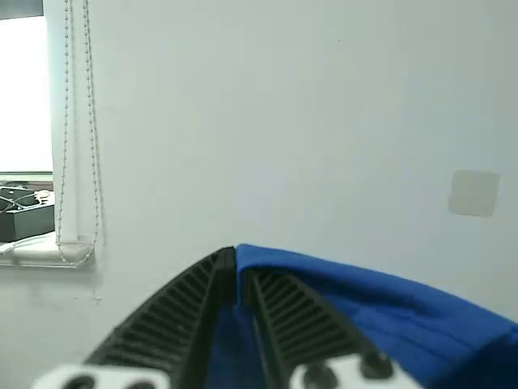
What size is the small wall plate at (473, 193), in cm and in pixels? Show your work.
Real size ≈ 6.3 cm
Edges: (470, 215), (477, 170)
Size in the image = √((477 - 470)² + (215 - 170)²) = 46 px
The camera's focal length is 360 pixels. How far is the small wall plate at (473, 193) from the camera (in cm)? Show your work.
Distance from the camera = focal length · real size / size in the image = 360 · 6.3 / 46 = 49.3 cm
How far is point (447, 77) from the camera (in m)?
0.496
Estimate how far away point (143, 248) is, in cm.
57.5
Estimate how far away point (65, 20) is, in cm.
54.8
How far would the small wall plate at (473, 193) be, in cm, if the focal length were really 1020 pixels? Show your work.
Distance from the camera = focal length · real size / size in the image = 1020 · 6.3 / 46 = 139.7 cm
